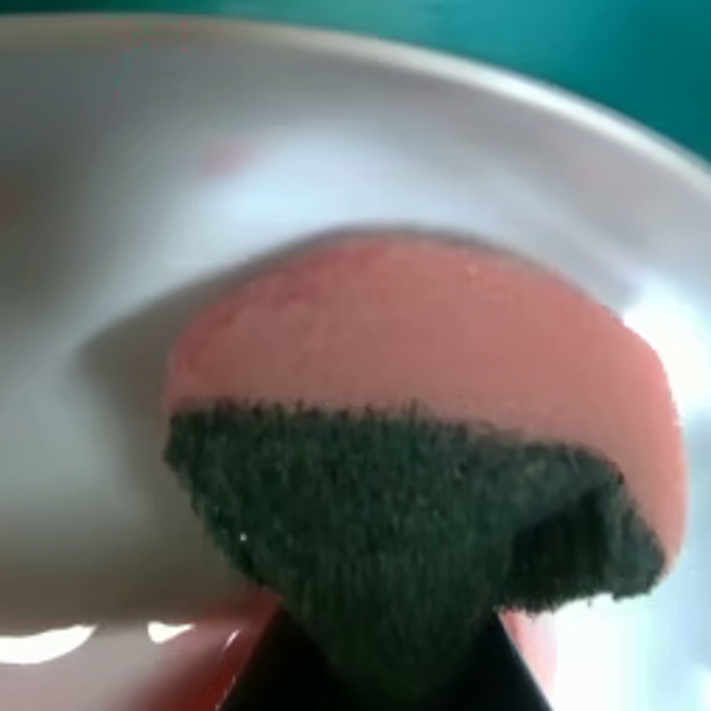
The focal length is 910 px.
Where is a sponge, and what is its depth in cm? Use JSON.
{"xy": [393, 533], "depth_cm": 7.6}
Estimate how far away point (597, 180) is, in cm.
9.1
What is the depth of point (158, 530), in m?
0.094
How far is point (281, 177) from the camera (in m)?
0.083
